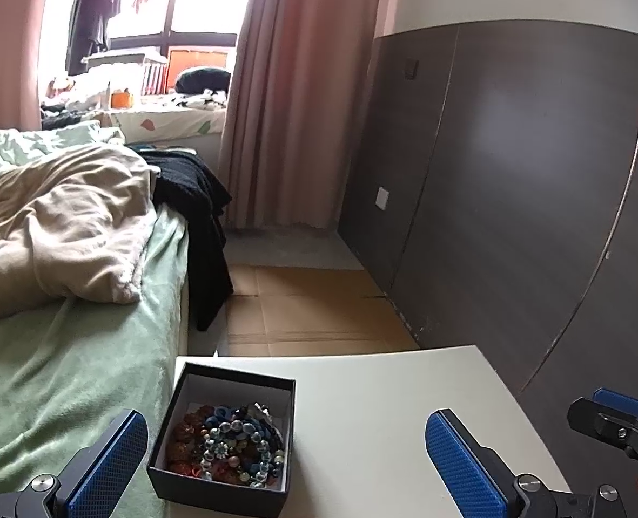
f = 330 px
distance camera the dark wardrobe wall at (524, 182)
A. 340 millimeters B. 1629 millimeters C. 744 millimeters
C
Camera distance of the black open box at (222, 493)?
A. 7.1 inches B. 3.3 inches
A
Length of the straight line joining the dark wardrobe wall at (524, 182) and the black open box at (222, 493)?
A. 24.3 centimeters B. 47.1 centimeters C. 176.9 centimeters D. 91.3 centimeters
D
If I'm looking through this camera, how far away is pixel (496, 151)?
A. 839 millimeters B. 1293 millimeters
A
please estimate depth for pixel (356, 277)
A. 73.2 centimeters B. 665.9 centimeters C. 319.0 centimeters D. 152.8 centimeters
D
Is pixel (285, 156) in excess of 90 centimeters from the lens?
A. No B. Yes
B
